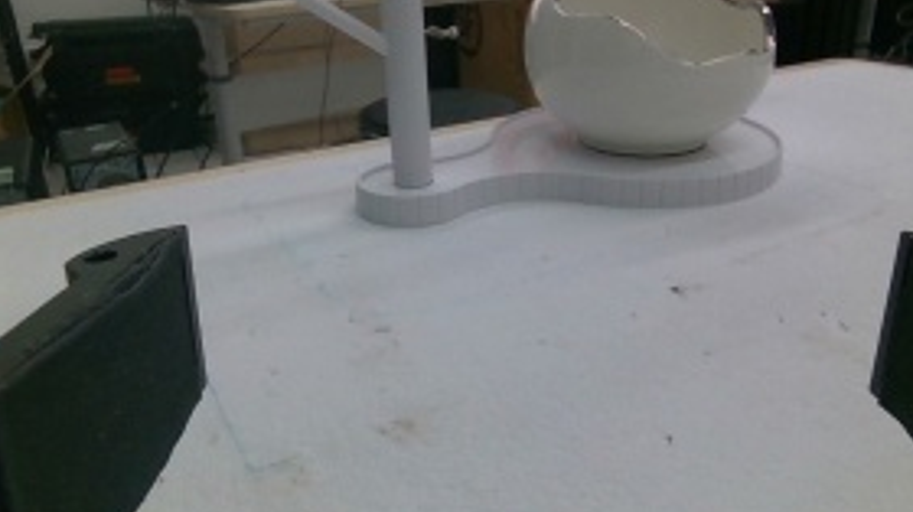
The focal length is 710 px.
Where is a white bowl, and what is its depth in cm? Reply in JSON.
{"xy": [647, 47], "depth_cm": 33.9}
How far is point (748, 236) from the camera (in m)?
0.32
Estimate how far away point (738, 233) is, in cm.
32.5
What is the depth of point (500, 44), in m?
2.34
